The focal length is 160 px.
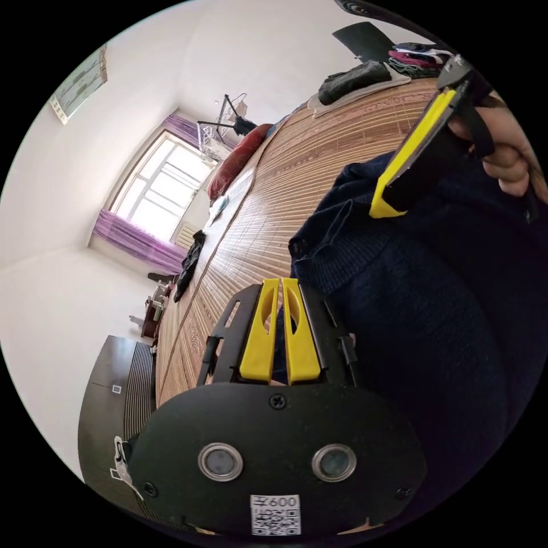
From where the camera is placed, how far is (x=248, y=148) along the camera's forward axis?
1.117 m

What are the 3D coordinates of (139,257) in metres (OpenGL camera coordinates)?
(-3.769, 0.598, -3.460)

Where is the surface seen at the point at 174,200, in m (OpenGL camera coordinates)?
(-3.011, 2.331, -3.849)

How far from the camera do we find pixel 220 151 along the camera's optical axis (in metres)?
2.888

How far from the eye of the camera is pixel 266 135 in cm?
111.8

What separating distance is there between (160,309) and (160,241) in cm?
275.9

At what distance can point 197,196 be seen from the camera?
157.23 inches

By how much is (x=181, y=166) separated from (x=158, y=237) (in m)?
2.245

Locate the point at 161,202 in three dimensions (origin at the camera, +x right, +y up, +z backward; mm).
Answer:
(-3351, 2245, -3682)

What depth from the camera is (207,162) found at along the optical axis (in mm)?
3634

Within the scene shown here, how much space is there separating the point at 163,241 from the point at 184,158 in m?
2.627

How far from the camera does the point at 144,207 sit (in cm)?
345.7

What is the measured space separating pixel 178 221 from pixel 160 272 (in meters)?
1.566

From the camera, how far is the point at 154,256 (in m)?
3.659

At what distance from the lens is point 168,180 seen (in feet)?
11.798

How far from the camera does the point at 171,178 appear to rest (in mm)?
3621
